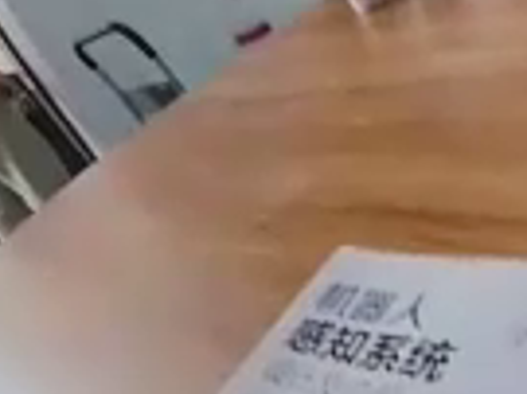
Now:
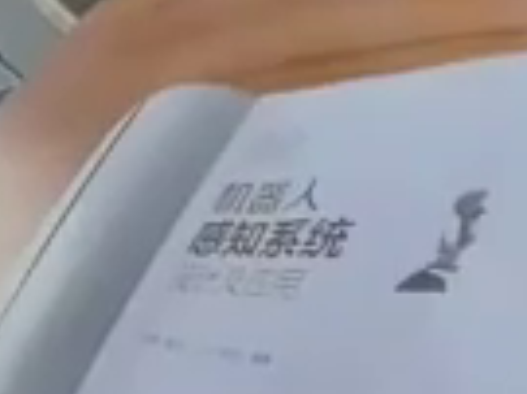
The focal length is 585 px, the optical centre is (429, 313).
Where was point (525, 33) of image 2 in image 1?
out of view
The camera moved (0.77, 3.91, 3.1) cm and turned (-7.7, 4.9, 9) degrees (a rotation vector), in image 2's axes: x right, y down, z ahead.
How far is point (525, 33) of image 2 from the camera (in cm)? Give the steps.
In image 1: out of view, so can't triangulate
Depth: about 24.4 cm
